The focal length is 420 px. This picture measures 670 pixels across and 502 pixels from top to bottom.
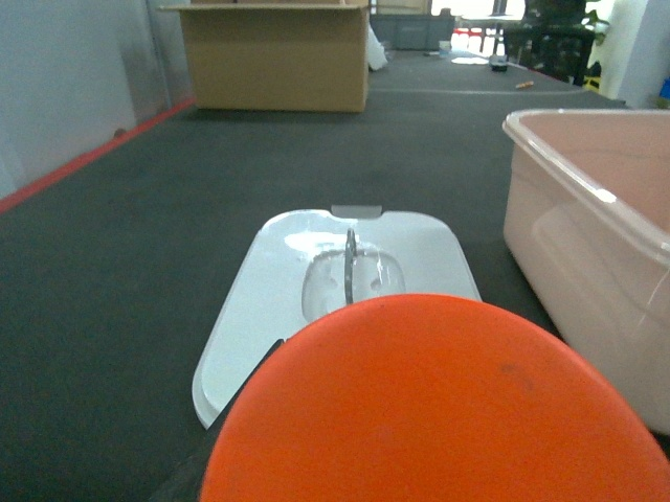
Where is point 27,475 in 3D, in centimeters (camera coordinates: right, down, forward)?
(-19.6, 13.4, 26.3)

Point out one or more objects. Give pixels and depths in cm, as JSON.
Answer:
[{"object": "lid", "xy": [284, 281], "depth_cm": 42.2}, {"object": "capacitor", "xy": [439, 407], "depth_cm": 6.8}]

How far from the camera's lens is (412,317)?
3.22 inches

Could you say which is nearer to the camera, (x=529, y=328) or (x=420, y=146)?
(x=529, y=328)

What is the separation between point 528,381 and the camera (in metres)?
0.072

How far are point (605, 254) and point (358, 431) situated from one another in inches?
10.18

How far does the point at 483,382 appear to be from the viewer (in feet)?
0.235

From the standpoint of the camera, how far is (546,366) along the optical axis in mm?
74

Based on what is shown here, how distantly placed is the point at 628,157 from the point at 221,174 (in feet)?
1.922

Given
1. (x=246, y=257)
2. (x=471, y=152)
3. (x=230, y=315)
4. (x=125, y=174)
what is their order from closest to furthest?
1. (x=230, y=315)
2. (x=246, y=257)
3. (x=125, y=174)
4. (x=471, y=152)

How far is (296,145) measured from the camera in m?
0.862

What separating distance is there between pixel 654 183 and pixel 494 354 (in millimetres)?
514

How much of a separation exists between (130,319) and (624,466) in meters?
0.406

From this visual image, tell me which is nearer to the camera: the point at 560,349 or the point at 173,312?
the point at 560,349

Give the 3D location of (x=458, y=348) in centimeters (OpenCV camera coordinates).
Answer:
(2.1, 1.6, 7.7)

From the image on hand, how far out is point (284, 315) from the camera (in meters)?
0.377

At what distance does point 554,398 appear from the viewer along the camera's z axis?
0.226 feet

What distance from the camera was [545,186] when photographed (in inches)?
13.47
